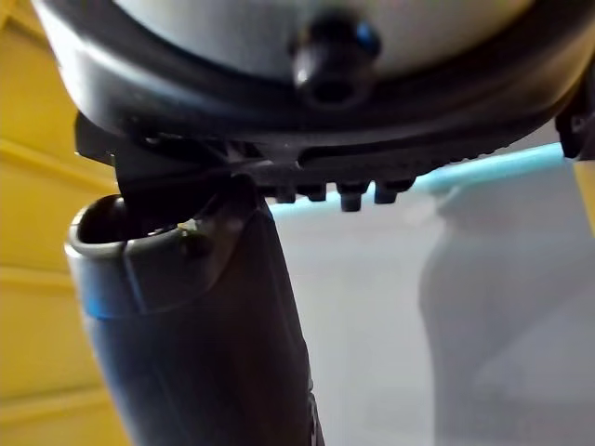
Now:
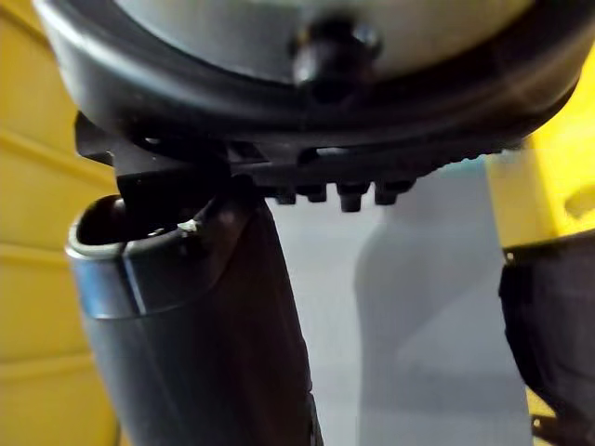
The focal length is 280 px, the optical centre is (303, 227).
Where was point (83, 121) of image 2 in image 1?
on the gripper
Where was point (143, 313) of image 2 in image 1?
on the gripper
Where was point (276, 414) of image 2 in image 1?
on the gripper
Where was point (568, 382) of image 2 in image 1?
out of view
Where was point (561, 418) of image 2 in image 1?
out of view
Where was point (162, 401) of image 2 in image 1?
on the gripper
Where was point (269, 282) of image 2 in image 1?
on the gripper
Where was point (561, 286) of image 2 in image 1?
out of view
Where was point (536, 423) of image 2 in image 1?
out of view
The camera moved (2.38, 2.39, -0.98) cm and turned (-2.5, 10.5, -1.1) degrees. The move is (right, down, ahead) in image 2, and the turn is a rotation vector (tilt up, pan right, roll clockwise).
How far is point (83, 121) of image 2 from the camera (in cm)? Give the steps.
In image 1: it moves with the camera, so can't triangulate
Estimated depth ≈ 8.1 cm
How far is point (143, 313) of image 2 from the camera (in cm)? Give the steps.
In image 1: it moves with the camera, so can't triangulate
Estimated depth ≈ 5.0 cm
